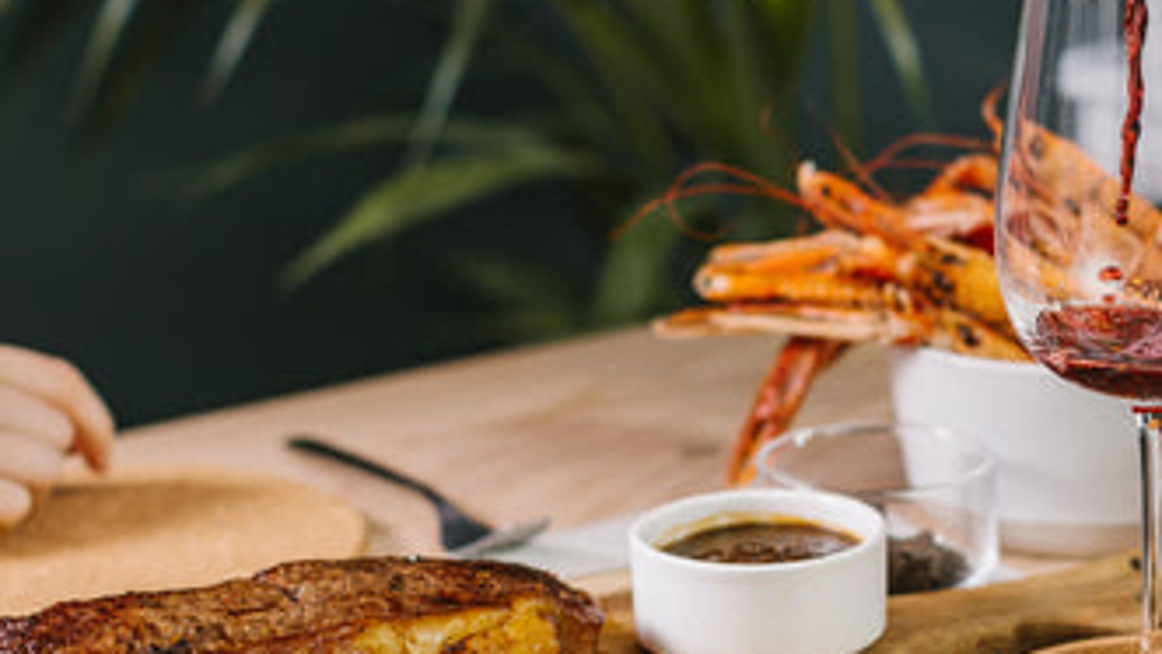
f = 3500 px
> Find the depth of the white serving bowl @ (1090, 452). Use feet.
4.2
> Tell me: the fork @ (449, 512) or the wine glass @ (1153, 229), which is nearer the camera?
wine glass
